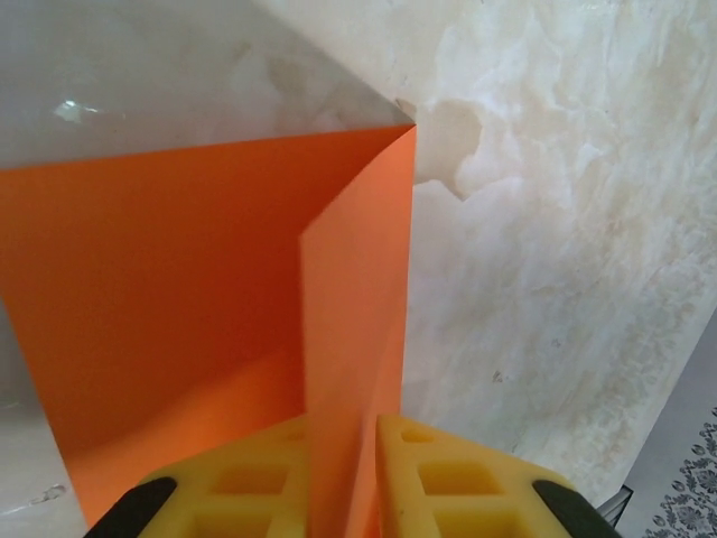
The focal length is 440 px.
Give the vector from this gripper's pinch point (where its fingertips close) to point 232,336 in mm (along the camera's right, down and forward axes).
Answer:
(-30, -19, 14)

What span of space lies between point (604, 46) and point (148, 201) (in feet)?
0.563

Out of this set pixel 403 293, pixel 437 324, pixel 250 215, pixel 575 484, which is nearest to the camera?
pixel 250 215

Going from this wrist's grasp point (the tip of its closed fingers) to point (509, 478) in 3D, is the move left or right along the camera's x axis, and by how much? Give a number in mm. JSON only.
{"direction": "right", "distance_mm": 22}

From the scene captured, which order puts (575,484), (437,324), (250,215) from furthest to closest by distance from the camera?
(575,484) → (437,324) → (250,215)

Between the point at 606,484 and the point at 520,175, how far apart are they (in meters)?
0.504

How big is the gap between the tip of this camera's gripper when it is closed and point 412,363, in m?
0.072

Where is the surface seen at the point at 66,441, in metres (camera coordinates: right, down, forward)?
(-0.060, 0.035, 0.091)

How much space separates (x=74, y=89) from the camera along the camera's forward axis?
71 mm

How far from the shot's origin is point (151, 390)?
0.099 m

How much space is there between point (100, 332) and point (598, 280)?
25.1 cm

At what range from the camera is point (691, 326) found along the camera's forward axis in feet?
1.568

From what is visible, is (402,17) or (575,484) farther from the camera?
(575,484)

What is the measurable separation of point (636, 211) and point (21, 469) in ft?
0.945

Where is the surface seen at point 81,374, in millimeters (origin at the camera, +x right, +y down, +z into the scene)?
(-54, 20, 88)

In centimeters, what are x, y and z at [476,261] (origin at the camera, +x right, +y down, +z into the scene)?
(4.6, -0.4, 16.3)

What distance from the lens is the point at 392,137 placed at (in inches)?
4.58

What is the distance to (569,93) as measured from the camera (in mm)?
161

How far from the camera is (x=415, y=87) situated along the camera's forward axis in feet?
0.378

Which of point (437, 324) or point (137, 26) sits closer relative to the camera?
point (137, 26)

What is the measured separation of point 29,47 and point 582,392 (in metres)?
0.344

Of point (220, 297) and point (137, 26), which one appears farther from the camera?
point (220, 297)

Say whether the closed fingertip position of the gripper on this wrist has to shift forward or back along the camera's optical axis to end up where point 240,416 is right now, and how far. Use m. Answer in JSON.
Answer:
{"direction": "forward", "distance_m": 0.025}

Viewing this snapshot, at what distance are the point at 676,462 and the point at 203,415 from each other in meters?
0.753

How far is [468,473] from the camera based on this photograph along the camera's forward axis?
70mm

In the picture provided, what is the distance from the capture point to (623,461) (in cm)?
51.9

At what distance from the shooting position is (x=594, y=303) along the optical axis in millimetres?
259
